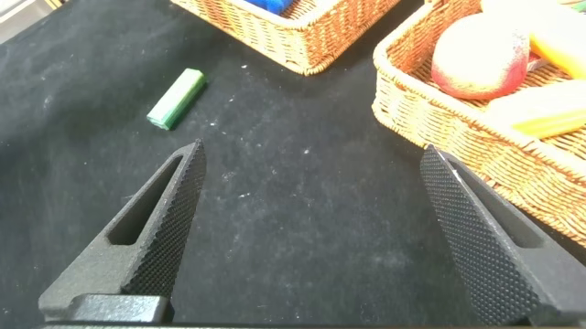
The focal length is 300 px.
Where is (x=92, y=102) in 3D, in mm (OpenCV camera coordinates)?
(-276, -90, 409)

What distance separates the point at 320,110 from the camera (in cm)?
31.8

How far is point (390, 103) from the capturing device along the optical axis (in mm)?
272

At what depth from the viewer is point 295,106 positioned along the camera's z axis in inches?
12.91

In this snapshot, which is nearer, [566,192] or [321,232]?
[566,192]

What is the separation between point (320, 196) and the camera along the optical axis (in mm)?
268

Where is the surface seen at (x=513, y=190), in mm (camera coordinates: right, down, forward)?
(167, 17, 222)

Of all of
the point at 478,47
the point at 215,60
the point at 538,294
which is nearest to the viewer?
the point at 538,294

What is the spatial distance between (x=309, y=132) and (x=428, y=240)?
149 millimetres

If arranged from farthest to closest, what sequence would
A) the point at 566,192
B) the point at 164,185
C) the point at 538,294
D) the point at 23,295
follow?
the point at 23,295 → the point at 566,192 → the point at 164,185 → the point at 538,294

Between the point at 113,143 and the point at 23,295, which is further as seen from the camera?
the point at 113,143

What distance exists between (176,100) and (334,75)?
0.187 meters

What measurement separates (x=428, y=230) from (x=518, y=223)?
0.532 ft

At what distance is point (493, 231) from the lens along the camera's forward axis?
78 millimetres

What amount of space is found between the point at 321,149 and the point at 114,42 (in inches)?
16.25

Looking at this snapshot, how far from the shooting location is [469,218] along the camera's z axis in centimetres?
8.9

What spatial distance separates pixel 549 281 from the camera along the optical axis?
65 millimetres

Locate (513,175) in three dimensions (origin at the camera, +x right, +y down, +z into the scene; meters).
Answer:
(0.160, 0.006, 0.211)

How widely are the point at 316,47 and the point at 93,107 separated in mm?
312

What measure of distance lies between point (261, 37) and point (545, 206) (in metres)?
0.321

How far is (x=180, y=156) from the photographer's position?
11.1cm

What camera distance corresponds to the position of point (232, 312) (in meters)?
0.234

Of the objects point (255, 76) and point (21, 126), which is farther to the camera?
point (21, 126)
